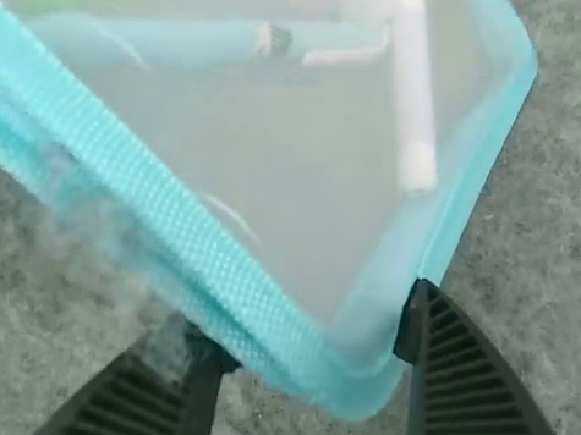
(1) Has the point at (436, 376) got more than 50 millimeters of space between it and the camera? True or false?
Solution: true
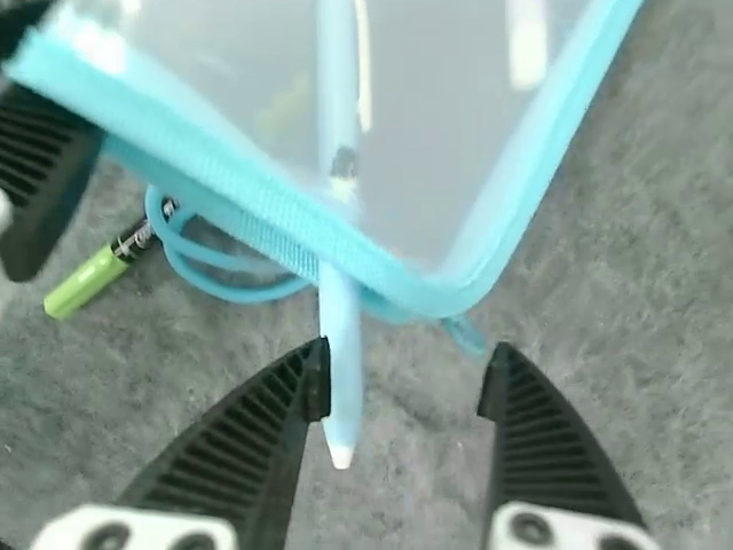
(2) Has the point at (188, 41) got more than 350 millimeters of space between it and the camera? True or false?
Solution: false
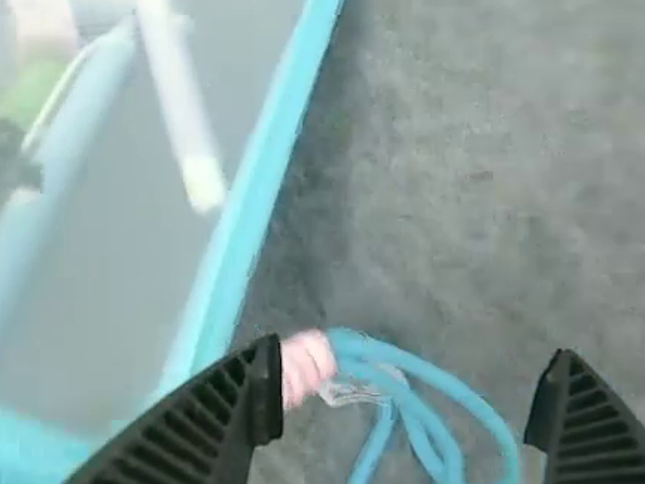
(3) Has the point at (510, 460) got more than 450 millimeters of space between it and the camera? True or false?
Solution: false
